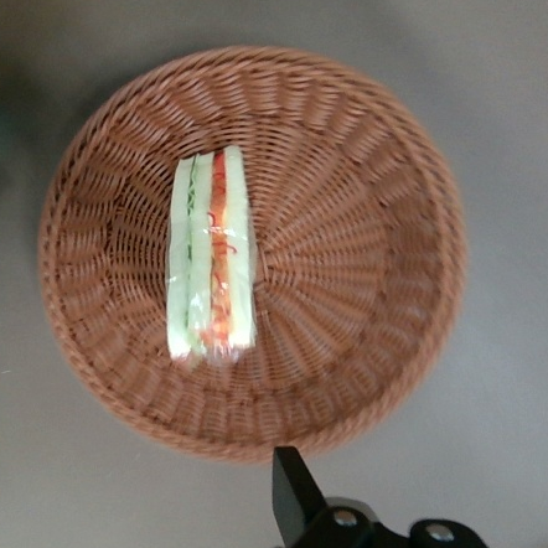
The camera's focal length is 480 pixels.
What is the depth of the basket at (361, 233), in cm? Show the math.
True size ≈ 29.0 cm
Edges: (43, 296), (458, 210)
Size in the image = √((458 - 43)² + (296 - 210)²) = 424 px
Depth = focal length · true size / size in the image = 480 · 29.0 / 424 = 32.8 cm
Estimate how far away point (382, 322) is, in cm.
36.6
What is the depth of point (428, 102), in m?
0.347
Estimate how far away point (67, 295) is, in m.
0.357
